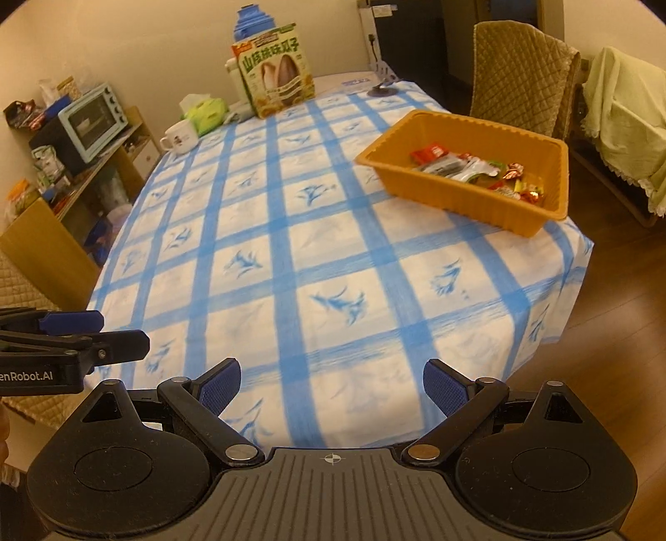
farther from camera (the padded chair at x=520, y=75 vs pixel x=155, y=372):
The padded chair at x=520, y=75
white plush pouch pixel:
White plush pouch not visible
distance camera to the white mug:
73.0 centimetres
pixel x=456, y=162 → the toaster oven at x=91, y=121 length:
158.1 centimetres
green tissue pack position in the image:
x=204, y=110
